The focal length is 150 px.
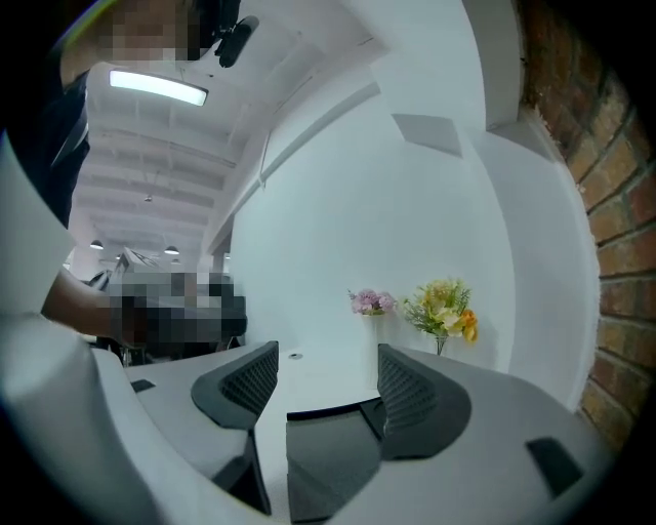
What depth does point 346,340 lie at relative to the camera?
567 millimetres

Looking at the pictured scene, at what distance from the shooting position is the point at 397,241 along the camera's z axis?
48.3cm

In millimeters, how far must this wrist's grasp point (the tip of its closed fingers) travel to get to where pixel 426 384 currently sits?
74

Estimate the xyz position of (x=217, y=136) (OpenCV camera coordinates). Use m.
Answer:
(-1.843, -2.126, 1.792)

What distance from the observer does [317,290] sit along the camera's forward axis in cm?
70.6

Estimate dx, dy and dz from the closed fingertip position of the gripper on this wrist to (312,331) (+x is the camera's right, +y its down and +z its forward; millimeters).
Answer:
(-73, 267, 596)

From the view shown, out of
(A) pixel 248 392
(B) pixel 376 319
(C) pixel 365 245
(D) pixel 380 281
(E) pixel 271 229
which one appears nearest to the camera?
(A) pixel 248 392

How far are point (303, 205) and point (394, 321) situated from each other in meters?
0.741

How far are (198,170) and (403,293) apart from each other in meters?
4.281

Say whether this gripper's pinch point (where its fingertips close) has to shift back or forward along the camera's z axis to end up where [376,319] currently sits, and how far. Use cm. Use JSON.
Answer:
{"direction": "forward", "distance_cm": 31.4}

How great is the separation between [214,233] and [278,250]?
290.3 cm

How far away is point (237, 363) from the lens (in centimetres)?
6.8

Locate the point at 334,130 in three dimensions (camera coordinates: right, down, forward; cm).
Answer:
(3.5, -80.1, 75.3)

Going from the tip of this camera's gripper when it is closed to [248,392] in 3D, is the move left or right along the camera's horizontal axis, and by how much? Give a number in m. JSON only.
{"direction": "left", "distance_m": 0.039}

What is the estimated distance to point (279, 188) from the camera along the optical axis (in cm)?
110.2

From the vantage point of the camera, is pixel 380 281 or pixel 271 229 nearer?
pixel 380 281

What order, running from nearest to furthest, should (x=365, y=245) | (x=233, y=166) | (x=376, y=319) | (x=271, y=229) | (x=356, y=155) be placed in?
1. (x=376, y=319)
2. (x=365, y=245)
3. (x=356, y=155)
4. (x=271, y=229)
5. (x=233, y=166)

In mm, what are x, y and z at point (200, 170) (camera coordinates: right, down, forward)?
(-2827, -2074, 2506)

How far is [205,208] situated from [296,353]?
4.693 metres

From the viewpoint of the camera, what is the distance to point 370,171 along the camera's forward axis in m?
0.574

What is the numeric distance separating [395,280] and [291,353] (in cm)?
64.7

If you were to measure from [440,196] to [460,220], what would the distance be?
10.1 centimetres

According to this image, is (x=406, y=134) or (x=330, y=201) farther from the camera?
(x=330, y=201)

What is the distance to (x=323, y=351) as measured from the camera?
640mm

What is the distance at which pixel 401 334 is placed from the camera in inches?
17.39

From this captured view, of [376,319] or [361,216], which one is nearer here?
[376,319]

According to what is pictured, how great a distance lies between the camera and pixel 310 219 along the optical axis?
0.797m
